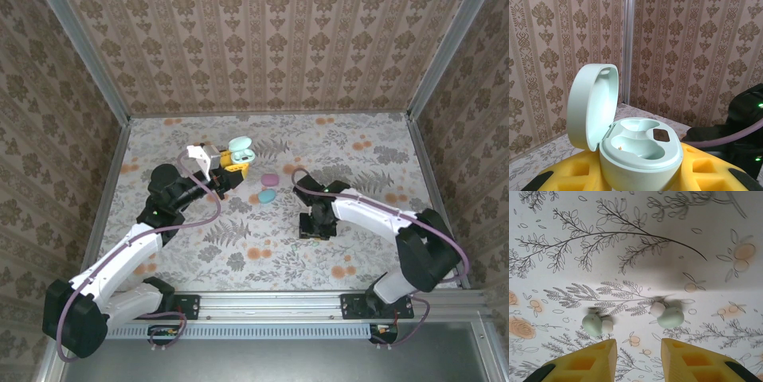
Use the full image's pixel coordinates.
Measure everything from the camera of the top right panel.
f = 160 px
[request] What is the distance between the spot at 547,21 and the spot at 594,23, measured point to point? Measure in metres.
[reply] 0.205 metres.
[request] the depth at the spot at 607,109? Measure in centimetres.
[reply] 11.5 centimetres.
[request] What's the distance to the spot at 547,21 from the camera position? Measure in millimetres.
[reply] 498 millimetres.
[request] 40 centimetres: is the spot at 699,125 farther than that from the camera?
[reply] Yes.
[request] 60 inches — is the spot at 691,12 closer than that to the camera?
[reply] Yes.
